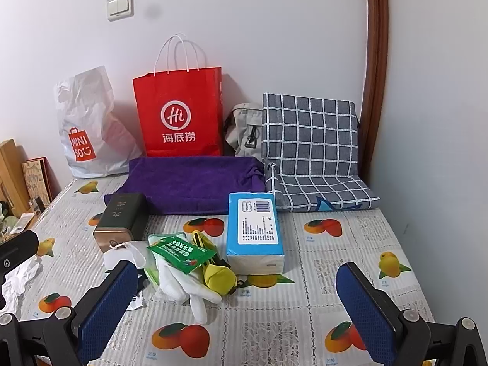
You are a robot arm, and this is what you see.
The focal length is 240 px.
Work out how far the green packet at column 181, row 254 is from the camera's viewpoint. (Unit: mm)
332
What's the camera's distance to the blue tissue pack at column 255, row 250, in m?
0.353
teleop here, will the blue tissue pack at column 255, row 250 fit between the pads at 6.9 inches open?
yes
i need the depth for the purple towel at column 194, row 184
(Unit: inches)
23.5
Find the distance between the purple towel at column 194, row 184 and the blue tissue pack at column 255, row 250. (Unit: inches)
11.8
